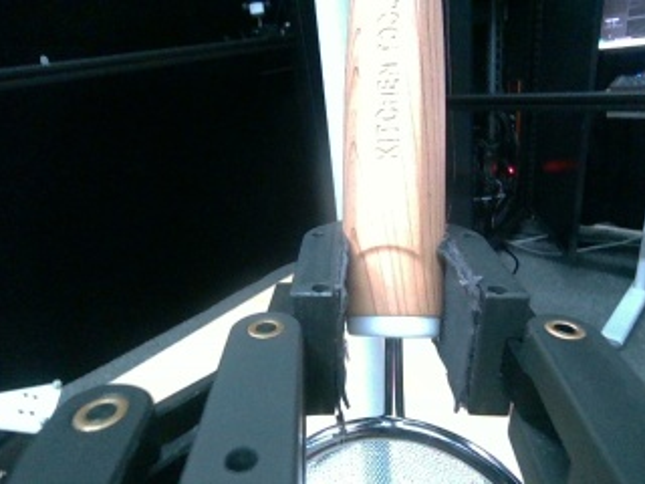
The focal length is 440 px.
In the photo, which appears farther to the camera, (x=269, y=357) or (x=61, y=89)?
(x=61, y=89)

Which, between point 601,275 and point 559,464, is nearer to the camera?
point 559,464

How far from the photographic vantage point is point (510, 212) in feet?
6.319

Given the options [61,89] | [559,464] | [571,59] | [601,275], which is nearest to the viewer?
[559,464]

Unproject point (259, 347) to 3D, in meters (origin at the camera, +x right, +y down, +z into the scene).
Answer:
(-0.009, 0.016, 0.067)

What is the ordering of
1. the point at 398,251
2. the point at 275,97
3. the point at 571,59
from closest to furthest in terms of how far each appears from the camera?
the point at 398,251 < the point at 275,97 < the point at 571,59

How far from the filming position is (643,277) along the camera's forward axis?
1379 millimetres

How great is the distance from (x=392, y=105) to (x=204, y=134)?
114.5 cm

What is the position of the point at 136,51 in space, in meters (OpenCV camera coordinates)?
(-0.439, -0.450, 1.053)

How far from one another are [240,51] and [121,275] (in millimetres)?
637

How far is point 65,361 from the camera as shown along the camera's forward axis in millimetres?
1028

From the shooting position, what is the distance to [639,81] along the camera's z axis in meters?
1.150

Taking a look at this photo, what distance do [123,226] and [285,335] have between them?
43.31 inches

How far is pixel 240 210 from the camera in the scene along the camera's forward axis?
50.67 inches

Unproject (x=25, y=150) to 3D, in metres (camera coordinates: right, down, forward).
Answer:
(-0.594, -0.184, 0.904)

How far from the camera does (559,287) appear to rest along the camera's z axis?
1556 mm

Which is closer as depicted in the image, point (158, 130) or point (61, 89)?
point (61, 89)

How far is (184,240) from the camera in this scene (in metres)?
1.180

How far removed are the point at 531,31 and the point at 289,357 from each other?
2.074m

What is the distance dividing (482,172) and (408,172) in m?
1.815

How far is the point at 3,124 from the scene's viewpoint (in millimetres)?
871

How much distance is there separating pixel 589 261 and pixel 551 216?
247 mm

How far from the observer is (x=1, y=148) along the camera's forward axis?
0.877 metres
